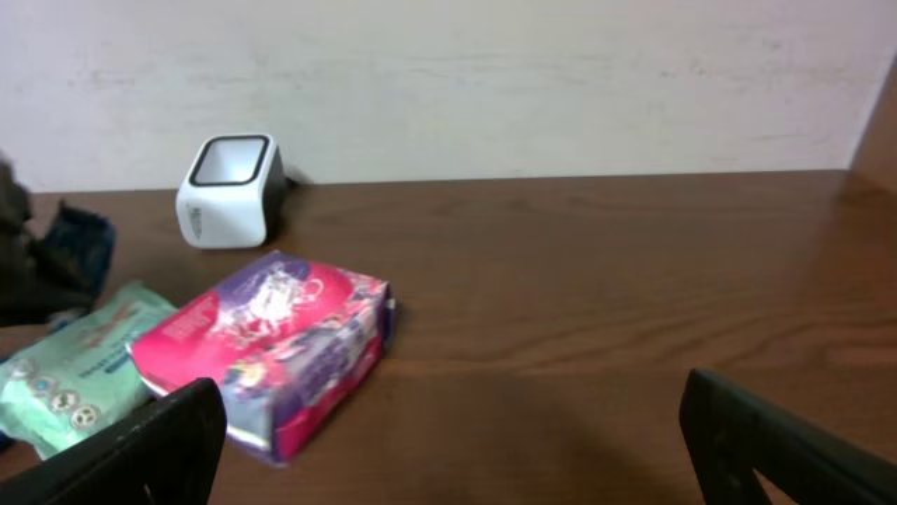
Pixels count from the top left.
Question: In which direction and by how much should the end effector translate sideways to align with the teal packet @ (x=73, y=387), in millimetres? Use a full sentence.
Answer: Centering the tool tip on the teal packet @ (x=73, y=387) calls for a sideways translation of 223 mm to the left.

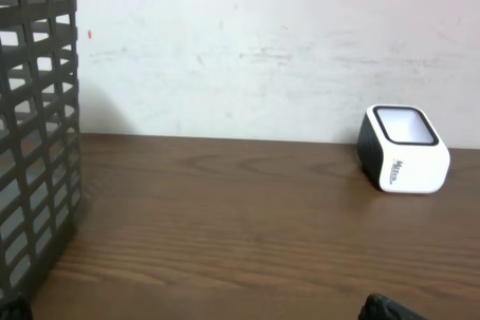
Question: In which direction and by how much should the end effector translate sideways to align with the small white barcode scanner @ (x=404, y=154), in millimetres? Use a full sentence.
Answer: Centering the tool tip on the small white barcode scanner @ (x=404, y=154) calls for a sideways translation of 269 mm to the right.

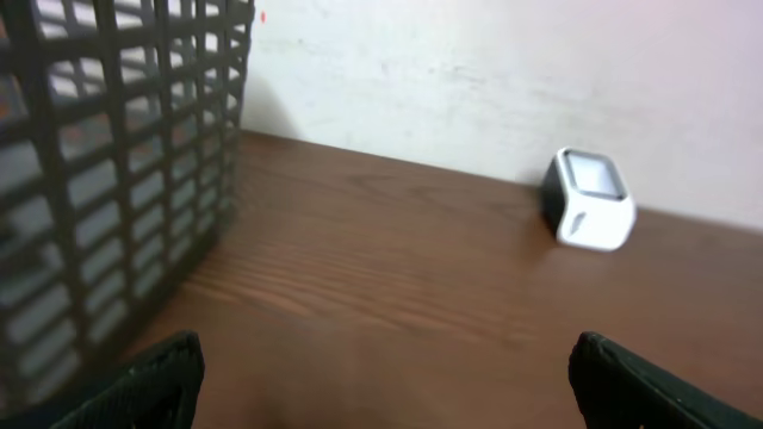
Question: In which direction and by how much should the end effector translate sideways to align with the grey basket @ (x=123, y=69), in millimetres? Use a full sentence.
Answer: Centering the tool tip on the grey basket @ (x=123, y=69) calls for a sideways translation of 119 mm to the left.

